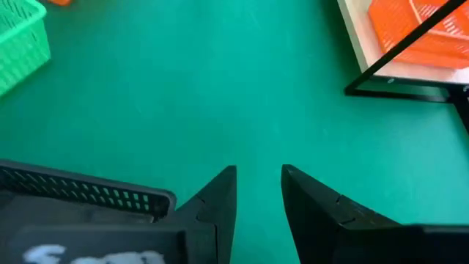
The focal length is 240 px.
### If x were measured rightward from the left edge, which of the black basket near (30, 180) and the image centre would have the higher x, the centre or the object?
the centre

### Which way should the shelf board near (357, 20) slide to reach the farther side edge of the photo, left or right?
left

